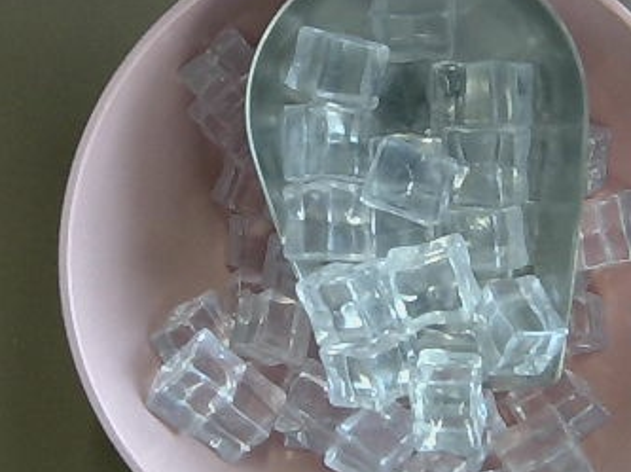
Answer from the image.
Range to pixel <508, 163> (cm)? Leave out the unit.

27.1

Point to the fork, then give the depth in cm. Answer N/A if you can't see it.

N/A

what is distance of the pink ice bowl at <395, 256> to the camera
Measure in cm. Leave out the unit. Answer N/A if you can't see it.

27.2

